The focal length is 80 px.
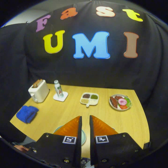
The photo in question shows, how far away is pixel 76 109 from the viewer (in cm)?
57.7

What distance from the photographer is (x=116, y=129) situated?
1.251 ft

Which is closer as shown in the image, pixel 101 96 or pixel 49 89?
pixel 101 96

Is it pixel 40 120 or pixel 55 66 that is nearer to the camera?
pixel 40 120

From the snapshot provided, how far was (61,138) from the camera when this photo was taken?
60 millimetres

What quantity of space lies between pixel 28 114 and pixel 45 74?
0.697 metres

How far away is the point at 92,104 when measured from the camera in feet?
1.992

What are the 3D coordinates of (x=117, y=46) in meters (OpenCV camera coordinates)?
(0.281, -0.366, 0.532)

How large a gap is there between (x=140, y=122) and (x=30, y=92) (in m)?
0.973

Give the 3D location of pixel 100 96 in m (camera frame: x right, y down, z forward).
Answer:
(0.160, 0.132, 0.714)

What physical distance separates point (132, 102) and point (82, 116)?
469mm

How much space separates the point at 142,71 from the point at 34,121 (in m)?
1.070

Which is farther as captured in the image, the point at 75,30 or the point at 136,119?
the point at 75,30

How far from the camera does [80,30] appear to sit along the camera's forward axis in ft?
1.738

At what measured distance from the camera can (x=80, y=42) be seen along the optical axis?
602mm

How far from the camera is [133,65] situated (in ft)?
1.895

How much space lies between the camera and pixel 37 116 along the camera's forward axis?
488 millimetres
